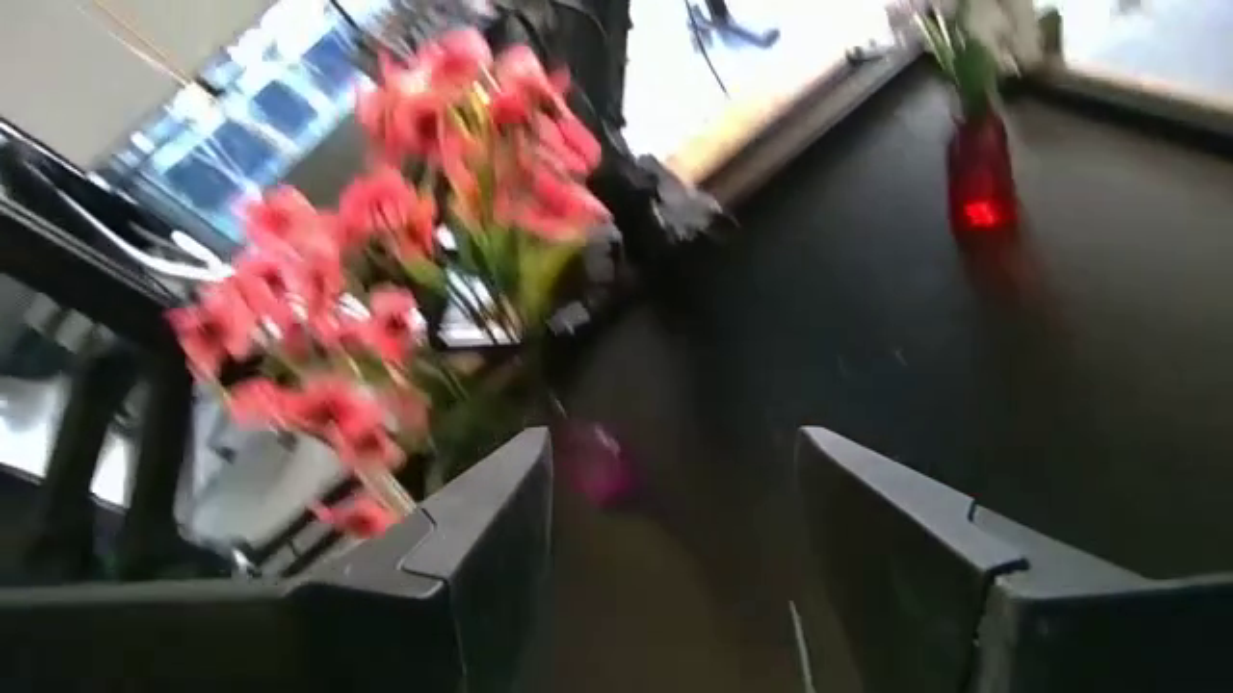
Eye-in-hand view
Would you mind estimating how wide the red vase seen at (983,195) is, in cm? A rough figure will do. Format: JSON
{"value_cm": 5}
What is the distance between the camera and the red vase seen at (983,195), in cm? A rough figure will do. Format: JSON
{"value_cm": 52}
